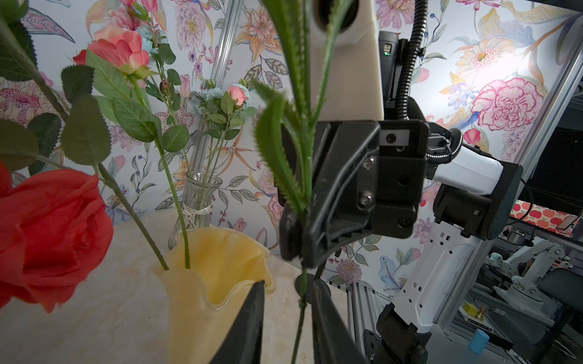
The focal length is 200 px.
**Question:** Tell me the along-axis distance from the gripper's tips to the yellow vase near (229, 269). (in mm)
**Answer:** 161mm

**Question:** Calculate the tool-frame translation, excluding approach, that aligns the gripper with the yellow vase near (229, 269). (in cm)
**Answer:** 9.2cm left, then 17.6cm down

